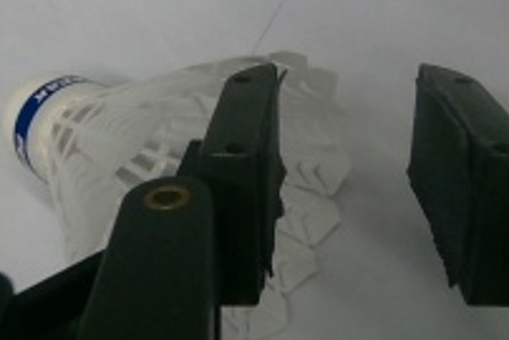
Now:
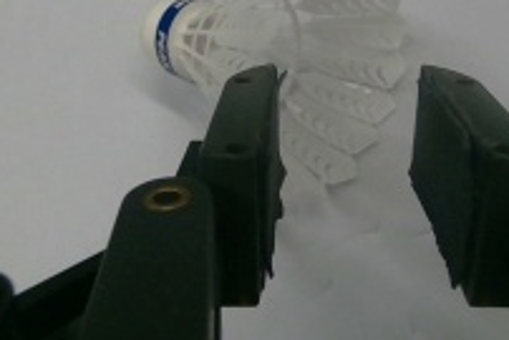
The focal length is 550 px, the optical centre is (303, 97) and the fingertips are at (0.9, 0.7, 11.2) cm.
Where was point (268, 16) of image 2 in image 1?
[158, 116]
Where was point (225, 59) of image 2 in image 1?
[79, 169]
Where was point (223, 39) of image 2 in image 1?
[85, 142]
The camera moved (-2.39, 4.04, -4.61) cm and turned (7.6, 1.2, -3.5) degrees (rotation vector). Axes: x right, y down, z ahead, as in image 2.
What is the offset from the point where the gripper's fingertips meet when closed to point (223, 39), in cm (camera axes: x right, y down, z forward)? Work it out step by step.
In image 1: (85, 142)
Lens distortion: small
Corrected for the turn = (85, 142) rotated by (-7.6, -1.2, 3.5) degrees = (63, 203)
Parallax in y = 203 − 39 = 164 px
Pixels from centre = 203 − 97 = 106 px
Depth = (focal length × move down − pixels from centre × move ahead) ÷ parallax = (550 × 4.04 − 106 × (-4.61)) ÷ 164 = (2222 − (-488.66)) ÷ 164 = 2710.66 ÷ 164 = 16.5 cm
Right of the camera = (x − centre x) × depth ÷ focal length = (223 − 303) × 16.5 ÷ 550 = -2.4 cm
Down from the camera = (y − centre y) × depth ÷ focal length = (39 − 97) × 16.5 ÷ 550 = -1.7 cm
Offset = (right, down, depth) − fingertips = (-2.4, -1.7, 16.5) − (0.9, 0.7, 11.2) = (-3.3, -2.4, 5.3) cm
Would the fingertips close on that exact spot? no
